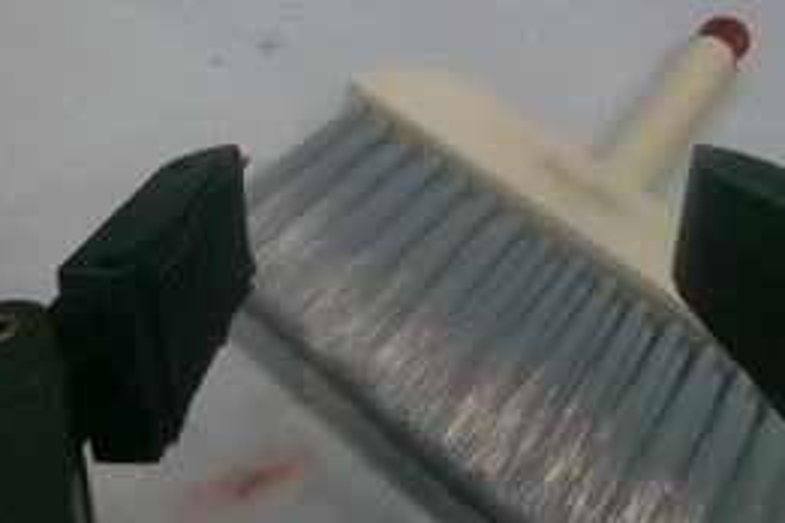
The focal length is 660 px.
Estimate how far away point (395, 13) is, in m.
0.270
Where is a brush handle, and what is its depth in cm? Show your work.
Position in the image: (675, 103)
Opposite edges: (657, 84), (701, 116)
Apparent span = sqrt((701 - 657)^2 + (116 - 84)^2) = 54 px
True span: about 2.0 cm
Distance from the camera = focal length * true span / apparent span = 660 * 2.0 / 54 = 24.4 cm
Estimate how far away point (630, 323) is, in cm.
16.3
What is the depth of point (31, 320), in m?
0.066
